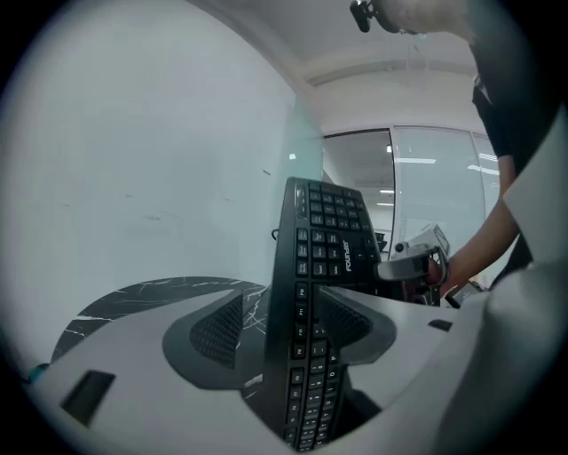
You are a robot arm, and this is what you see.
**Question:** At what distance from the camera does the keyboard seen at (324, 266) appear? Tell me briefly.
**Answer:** The depth at the keyboard seen at (324, 266) is 14.2 centimeters.

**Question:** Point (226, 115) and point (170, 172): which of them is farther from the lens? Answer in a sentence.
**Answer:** From the camera's viewpoint, the farther of point (226, 115) and point (170, 172) is point (226, 115).

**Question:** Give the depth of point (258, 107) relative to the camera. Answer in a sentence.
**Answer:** From where the picture was taken, point (258, 107) is about 81.3 centimeters away.

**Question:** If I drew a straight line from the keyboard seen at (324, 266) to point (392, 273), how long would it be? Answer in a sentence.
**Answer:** A string stretched from the keyboard seen at (324, 266) to point (392, 273) would measure 9.1 centimeters.

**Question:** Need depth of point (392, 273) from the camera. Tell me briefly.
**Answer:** Point (392, 273) sits 13.4 centimeters from the camera.

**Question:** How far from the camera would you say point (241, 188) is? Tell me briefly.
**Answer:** Point (241, 188) has a depth from the camera of 81.5 centimeters.

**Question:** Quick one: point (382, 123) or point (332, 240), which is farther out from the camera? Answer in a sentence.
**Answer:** Of point (332, 240) and point (382, 123), the one with the larger depth is point (382, 123).

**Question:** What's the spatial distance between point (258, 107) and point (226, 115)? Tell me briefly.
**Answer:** Going straight from point (258, 107) to point (226, 115) covers 32.8 centimeters.

